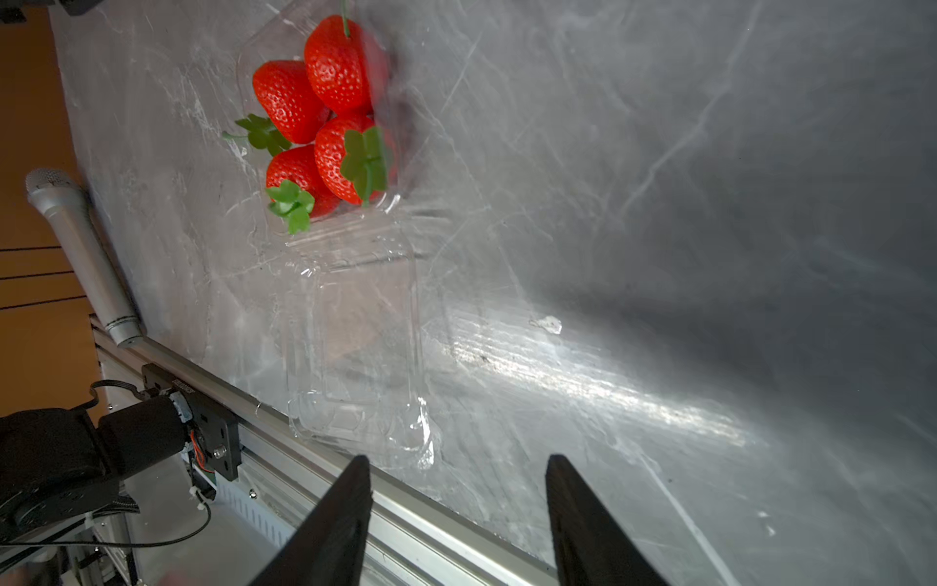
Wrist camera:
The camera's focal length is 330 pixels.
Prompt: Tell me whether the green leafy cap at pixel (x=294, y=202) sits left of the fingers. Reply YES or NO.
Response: YES

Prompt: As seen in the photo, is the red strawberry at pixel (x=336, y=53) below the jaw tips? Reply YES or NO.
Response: NO.

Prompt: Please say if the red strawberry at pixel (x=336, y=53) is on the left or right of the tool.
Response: I'm going with left.

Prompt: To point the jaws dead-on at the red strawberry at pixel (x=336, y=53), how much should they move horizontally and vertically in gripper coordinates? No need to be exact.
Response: Move the gripper 6 cm to the left and 11 cm up.

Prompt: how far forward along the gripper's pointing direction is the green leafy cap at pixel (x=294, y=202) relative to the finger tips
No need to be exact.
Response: 11 cm ahead.

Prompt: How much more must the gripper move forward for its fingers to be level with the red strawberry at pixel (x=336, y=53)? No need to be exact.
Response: 11 cm or so.

